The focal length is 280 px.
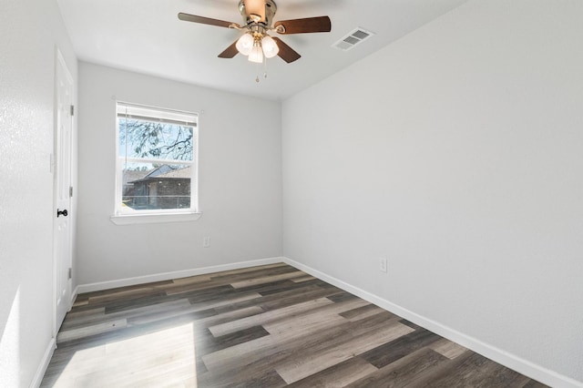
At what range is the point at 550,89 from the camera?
168 cm

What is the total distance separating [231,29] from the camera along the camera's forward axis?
7.98ft

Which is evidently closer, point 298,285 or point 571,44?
point 571,44

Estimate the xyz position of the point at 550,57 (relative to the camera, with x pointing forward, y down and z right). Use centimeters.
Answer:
(168, -81, 154)

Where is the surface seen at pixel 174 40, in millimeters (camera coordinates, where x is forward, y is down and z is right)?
(2607, -1415, -1079)

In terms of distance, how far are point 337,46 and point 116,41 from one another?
209 cm

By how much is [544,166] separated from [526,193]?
0.19 m

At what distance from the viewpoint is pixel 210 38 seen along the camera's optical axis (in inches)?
101

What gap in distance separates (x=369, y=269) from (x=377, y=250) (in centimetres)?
24

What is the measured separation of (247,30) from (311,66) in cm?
107

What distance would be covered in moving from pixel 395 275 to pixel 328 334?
2.83 feet

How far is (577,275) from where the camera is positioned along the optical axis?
1.59 metres

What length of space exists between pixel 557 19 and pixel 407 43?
1.05m

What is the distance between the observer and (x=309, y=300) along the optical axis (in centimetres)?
296

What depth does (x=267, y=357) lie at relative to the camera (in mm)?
1952

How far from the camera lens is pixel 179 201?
3.75 meters

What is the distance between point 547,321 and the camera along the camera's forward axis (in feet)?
5.58

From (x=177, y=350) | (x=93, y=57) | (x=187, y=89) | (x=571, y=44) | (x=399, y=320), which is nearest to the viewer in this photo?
(x=571, y=44)

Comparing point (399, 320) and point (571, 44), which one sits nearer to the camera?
point (571, 44)

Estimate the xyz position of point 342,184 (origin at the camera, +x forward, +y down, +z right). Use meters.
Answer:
(3.26, -0.11, 0.59)

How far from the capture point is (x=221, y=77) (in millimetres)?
3455

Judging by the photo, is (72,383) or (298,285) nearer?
(72,383)

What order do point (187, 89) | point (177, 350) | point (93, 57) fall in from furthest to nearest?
point (187, 89) > point (93, 57) > point (177, 350)
